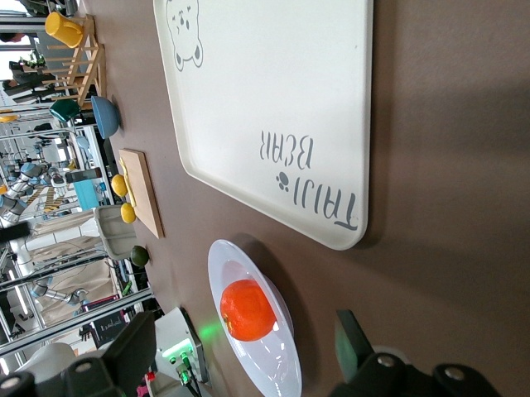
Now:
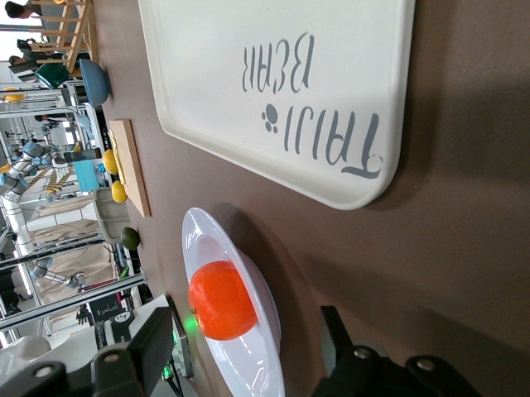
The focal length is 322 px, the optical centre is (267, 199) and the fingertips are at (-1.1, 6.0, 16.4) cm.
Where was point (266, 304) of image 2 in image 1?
[284, 311]
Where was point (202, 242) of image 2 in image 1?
[226, 265]
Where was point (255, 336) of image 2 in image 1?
[273, 338]
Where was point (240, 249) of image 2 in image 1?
[260, 271]
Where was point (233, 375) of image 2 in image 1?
[255, 369]
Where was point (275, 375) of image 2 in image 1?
[294, 368]
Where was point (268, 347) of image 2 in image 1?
[288, 345]
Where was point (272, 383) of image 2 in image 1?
[290, 374]
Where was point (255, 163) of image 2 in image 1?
[270, 209]
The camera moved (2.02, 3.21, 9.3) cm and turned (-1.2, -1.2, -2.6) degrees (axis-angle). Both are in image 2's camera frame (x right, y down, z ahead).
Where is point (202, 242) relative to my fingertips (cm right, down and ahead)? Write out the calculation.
Same point in image 1: (226, 265)
Lens distortion: small
Corrected for the turn = (226, 265) rotated by (1.2, 1.2, 2.6) degrees = (230, 256)
Shift in x = 230 − 202 = 28 px
Pixels from centre = 230 − 267 = -37 px
Depth = (focal length × move right − pixels from centre × move ahead) ÷ shift = (322 × 2.02 − (-37) × 9.3) ÷ 28 = (650.44 − (-344.1)) ÷ 28 = 994.54 ÷ 28 = 35.5 cm
Right of the camera = (x − centre x) × depth ÷ focal length = (202 − 267) × 35.5 ÷ 322 = -7.2 cm
Down from the camera = (y − centre y) × depth ÷ focal length = (242 − 199) × 35.5 ÷ 322 = 4.7 cm
Offset = (right, down, depth) − fingertips = (-7.2, 4.7, 35.5) − (-1.1, 6.0, 16.4) = (-6.1, -1.3, 19.1) cm
Is that point where the fingertips would close? no
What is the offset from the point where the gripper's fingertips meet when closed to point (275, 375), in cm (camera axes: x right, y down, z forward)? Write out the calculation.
Same point in image 1: (294, 368)
Lens distortion: small
Corrected for the turn = (294, 368) rotated by (1.2, 1.2, 2.6) degrees = (293, 361)
Shift in x = 293 − 275 = 18 px
Pixels from centre = 293 − 267 = 26 px
Depth = (focal length × move right − pixels from centre × move ahead) ÷ shift = (322 × 2.02 − 26 × 9.3) ÷ 18 = (650.44 − 241.8) ÷ 18 = 408.64 ÷ 18 = 22.7 cm
Right of the camera = (x − centre x) × depth ÷ focal length = (275 − 267) × 22.7 ÷ 322 = 0.6 cm
Down from the camera = (y − centre y) × depth ÷ focal length = (375 − 199) × 22.7 ÷ 322 = 12.4 cm
Offset = (right, down, depth) − fingertips = (0.6, 12.4, 22.7) − (-1.1, 6.0, 16.4) = (1.7, 6.4, 6.3) cm
Is that point where the fingertips would close? no
